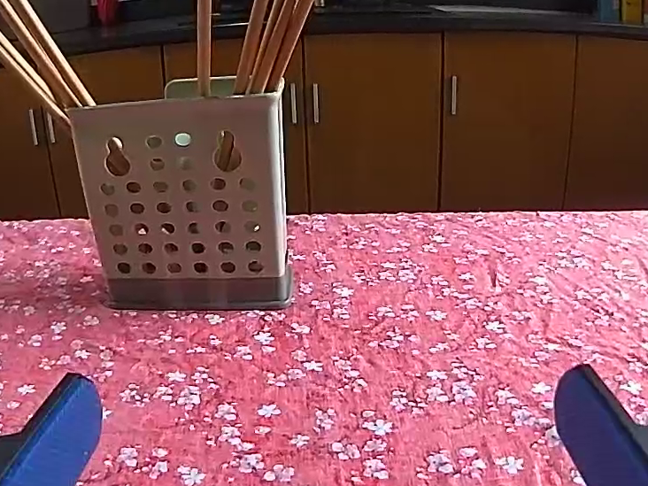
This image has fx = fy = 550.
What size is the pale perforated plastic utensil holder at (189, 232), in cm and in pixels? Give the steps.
True size: about 15.6 cm
Edge pixels: (174, 82), (187, 309)
Size in the image = sqrt((187 - 174)^2 + (309 - 82)^2) = 227 px
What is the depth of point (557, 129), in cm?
153.2
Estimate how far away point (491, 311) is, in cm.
35.3
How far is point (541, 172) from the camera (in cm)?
158.4
